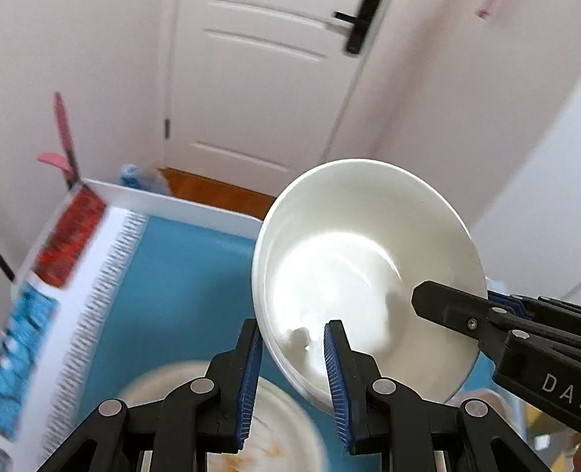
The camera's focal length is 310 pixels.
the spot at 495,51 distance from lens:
51.3 cm
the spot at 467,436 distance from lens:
5.1 cm
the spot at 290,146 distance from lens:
132.0 cm
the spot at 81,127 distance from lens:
72.9 cm
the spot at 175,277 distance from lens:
33.6 cm
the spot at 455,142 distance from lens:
66.1 cm
